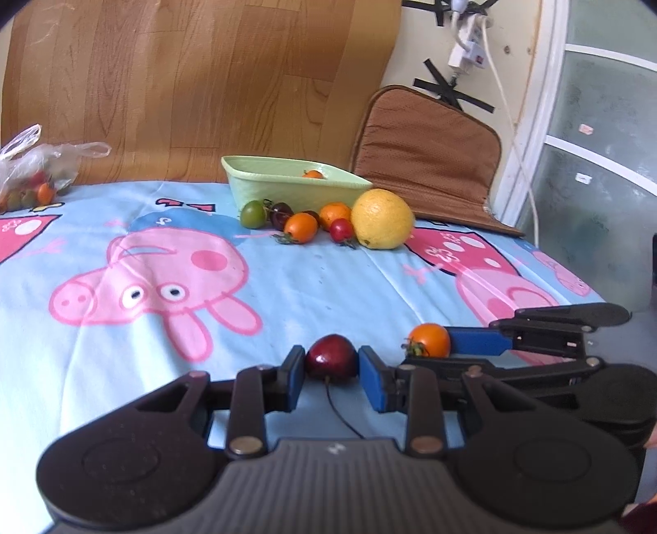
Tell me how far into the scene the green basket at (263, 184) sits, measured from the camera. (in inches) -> 11.7 in
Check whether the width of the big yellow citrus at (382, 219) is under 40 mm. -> no
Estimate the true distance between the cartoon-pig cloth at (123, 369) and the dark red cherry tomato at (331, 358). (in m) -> 0.111 m
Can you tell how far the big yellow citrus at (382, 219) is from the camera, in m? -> 0.289 m
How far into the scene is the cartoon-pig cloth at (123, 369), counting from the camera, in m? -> 0.128 m
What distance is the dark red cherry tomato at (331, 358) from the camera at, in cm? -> 14.4 cm
